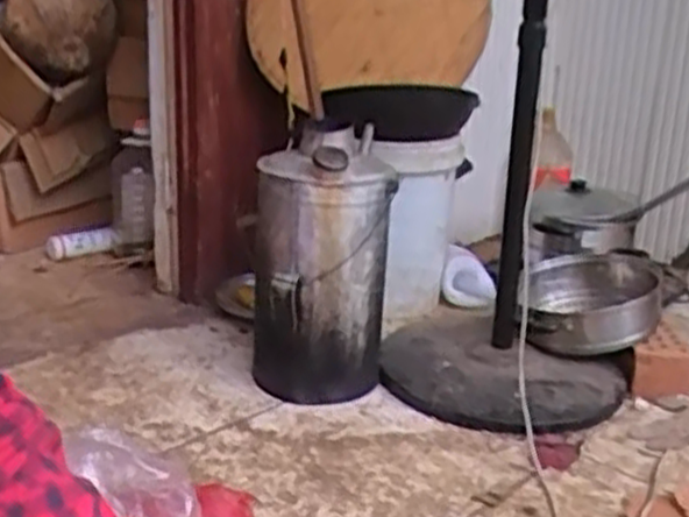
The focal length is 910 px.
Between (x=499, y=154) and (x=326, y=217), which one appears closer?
(x=326, y=217)

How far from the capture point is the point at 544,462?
1.305 metres

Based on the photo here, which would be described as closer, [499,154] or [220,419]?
[220,419]

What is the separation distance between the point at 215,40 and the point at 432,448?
2.447 ft

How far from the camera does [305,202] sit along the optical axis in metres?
1.249

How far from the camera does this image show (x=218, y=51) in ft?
4.961

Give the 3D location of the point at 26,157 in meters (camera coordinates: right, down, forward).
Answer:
(-0.643, -0.203, 1.821)

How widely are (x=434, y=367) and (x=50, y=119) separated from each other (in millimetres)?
907

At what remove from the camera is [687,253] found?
1.865 meters

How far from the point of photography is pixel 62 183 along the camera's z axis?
6.302ft

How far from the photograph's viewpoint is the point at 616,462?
1.295 metres

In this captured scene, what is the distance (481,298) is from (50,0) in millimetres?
958

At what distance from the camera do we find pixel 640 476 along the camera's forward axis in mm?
1269

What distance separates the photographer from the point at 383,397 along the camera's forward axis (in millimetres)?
1415

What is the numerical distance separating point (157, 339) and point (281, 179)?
1.434 feet

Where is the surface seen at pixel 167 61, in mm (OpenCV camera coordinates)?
(-302, -335, 1536)

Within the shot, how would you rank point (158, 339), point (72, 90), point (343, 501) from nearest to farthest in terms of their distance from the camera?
1. point (343, 501)
2. point (158, 339)
3. point (72, 90)

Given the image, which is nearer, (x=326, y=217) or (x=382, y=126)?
(x=326, y=217)

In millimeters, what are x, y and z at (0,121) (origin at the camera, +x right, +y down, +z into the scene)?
(-682, -271, 1787)

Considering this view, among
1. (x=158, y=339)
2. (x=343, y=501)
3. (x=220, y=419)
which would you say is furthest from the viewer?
(x=158, y=339)

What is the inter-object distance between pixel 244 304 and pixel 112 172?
500mm

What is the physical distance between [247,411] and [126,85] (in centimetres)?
72.3

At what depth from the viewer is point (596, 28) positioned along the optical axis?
155.6 centimetres
